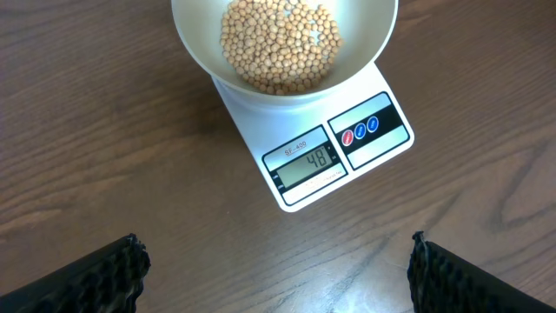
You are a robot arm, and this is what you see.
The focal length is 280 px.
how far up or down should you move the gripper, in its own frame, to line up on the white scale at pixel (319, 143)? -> 1.4 in down
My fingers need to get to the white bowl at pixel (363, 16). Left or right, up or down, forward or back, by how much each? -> 2.8 in right, 2.9 in up, 7.8 in forward
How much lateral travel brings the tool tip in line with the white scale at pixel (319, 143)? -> 1.5 in right
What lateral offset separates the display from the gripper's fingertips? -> 1.3 in right
